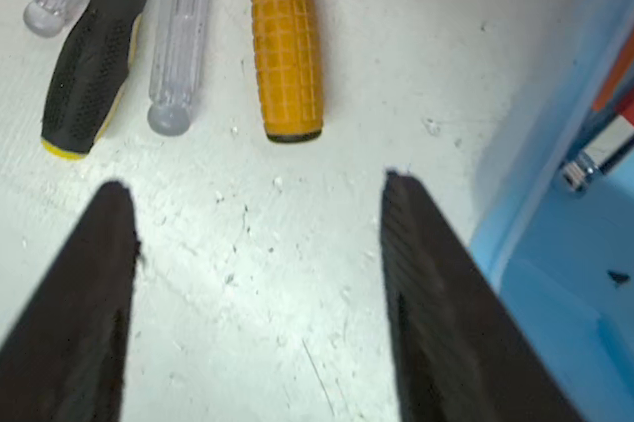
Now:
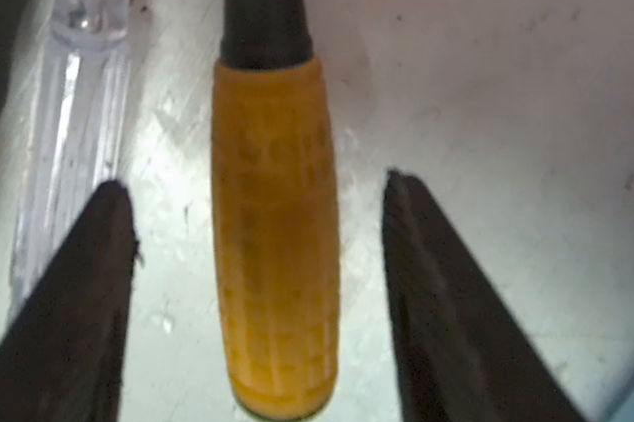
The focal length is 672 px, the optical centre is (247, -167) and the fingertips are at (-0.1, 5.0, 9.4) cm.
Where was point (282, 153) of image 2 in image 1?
out of view
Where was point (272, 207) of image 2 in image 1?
[280, 19]
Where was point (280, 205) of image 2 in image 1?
[284, 18]
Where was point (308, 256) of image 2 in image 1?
[300, 47]
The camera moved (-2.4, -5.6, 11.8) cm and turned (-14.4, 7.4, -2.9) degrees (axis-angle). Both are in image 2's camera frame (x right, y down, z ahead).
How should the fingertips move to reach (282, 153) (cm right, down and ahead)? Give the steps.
In image 1: out of view, so can't triangulate
Estimated depth ~ 11.0 cm
Right of the camera ~ 0.6 cm
Down from the camera ~ 4.9 cm
Offset = (right, down, depth) - fingertips = (0.6, 4.9, 11.0) - (-0.1, 5.0, 9.4) = (0.7, -0.1, 1.6) cm
Is that point where the fingertips would close? maybe
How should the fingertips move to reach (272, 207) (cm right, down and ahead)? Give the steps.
In image 1: (280, 19)
Lens distortion: small
Corrected for the turn = (280, 19) rotated by (14.4, -7.4, 2.9) degrees = (188, -155)
Disparity in y = -155 - 207 = -362 px
Pixels from centre = -155 - (-167) = 12 px
Depth = (focal length * move down - pixels from centre * move ahead) / disparity = (672 * (-5.6) - 12 * 11.8) / (-362) = (-3763.2 - 141.6) / (-362) = -3904.8 / (-362) = 10.8 cm
Right of the camera ~ 0.4 cm
Down from the camera ~ 5.6 cm
Offset = (right, down, depth) - fingertips = (0.4, 5.6, 10.8) - (-0.1, 5.0, 9.4) = (0.5, 0.6, 1.4) cm
Is that point where the fingertips would close? maybe
